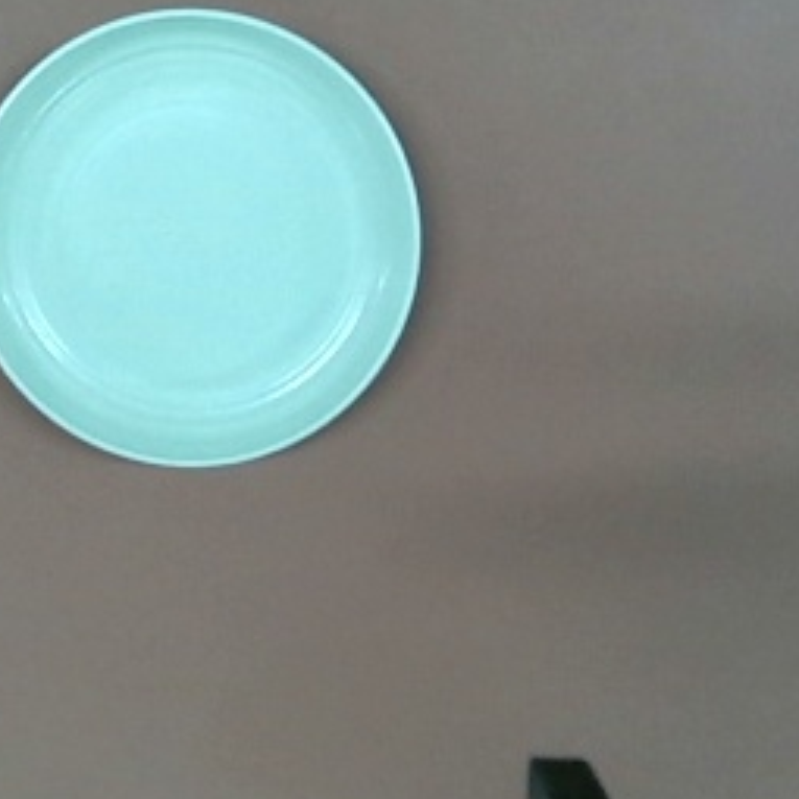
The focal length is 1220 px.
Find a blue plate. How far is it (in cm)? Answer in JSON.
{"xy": [186, 198], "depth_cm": 53.9}
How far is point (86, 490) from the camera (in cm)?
57.2
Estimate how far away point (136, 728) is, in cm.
59.7
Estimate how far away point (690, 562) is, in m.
0.58
